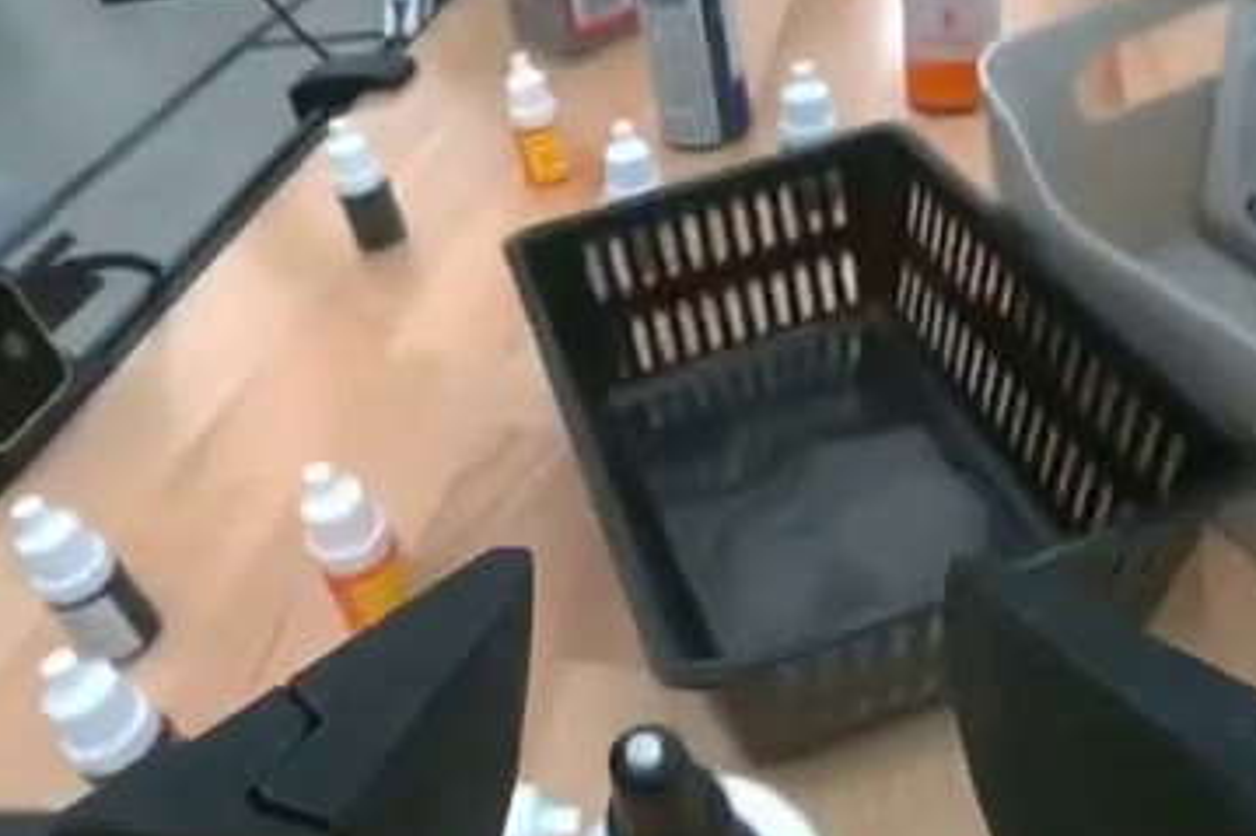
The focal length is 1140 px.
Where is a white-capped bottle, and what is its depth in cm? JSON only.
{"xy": [78, 578], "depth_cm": 26.2}
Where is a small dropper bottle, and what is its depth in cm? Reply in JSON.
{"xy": [537, 117], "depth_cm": 41.3}
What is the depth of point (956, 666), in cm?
10.2
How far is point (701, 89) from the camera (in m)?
0.411
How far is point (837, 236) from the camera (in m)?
0.312
